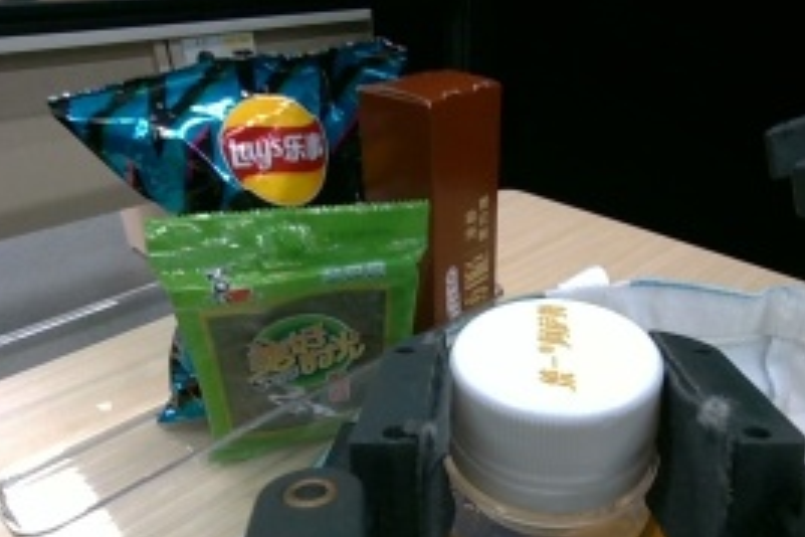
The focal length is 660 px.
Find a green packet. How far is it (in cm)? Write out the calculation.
Position in the image: (287, 282)
Opposite edges: (181, 339), (412, 321)
Size in pixels = √((412 - 181)² + (339 - 321)²) = 232 px
Physical size ≈ 10.5 cm
Distance = focal length × physical size / size in pixels = 660 × 10.5 / 232 = 29.9 cm
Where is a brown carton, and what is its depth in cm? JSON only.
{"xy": [429, 113], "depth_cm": 29.1}
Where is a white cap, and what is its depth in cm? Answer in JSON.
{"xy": [553, 360], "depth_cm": 8.5}
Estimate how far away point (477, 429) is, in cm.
8.2
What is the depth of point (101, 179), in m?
1.455
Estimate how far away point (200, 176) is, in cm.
31.4
